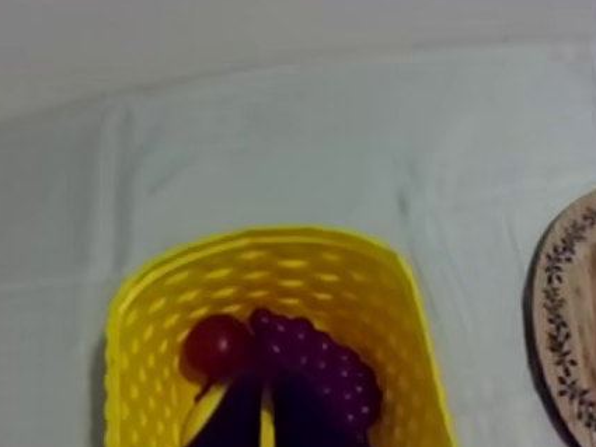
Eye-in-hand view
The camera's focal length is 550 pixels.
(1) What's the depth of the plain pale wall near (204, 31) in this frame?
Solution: About 54.6 cm from the camera.
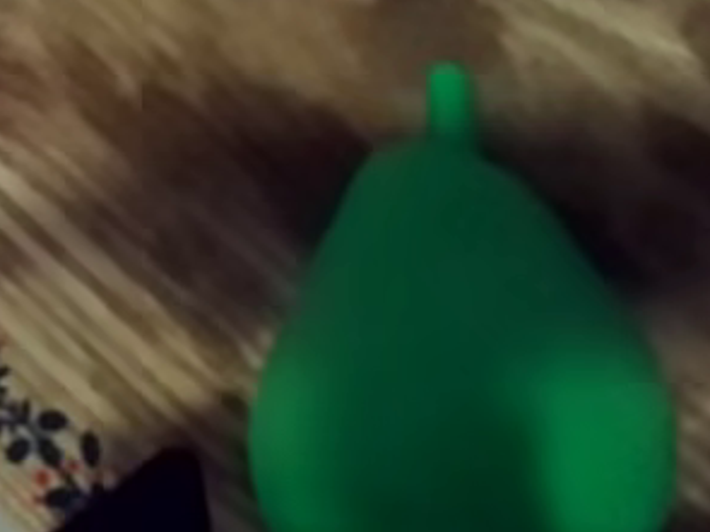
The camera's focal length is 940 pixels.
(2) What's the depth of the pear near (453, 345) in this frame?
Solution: About 13.0 cm from the camera.
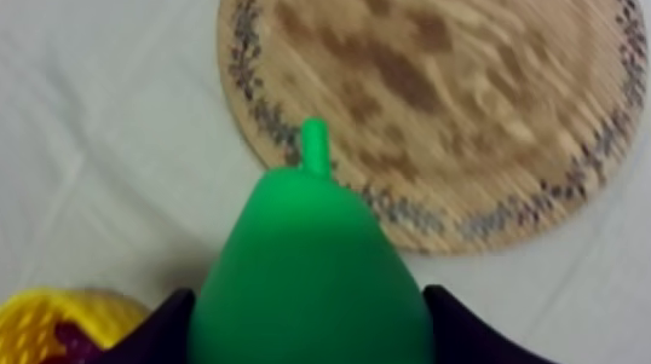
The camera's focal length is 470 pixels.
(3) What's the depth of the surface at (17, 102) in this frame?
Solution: About 35.7 cm from the camera.
